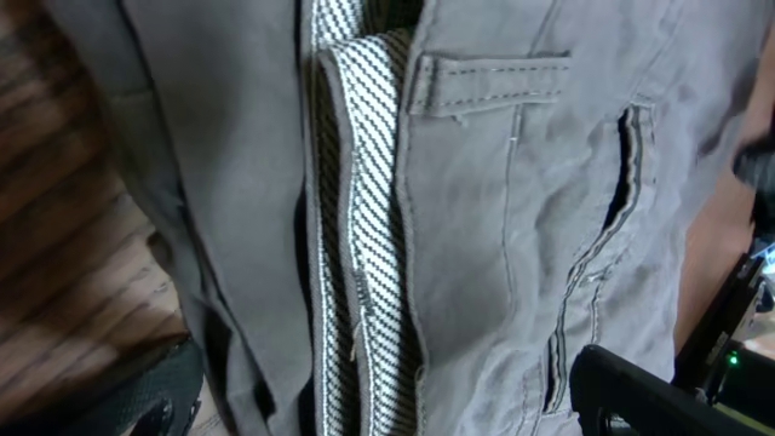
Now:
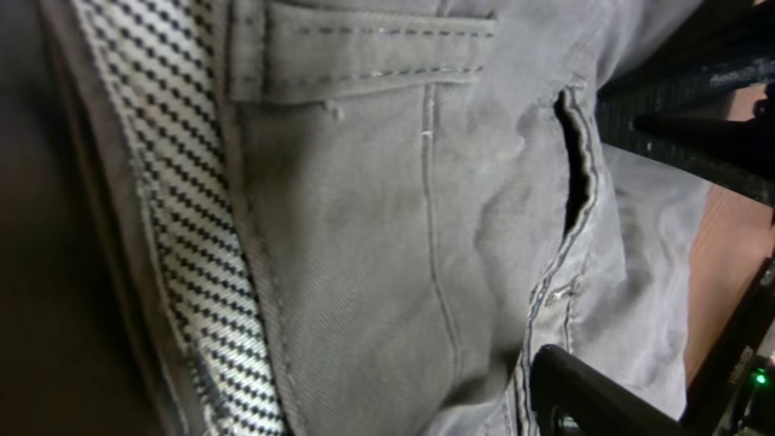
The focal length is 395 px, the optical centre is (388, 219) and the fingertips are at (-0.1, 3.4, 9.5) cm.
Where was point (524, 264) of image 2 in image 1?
[571, 246]
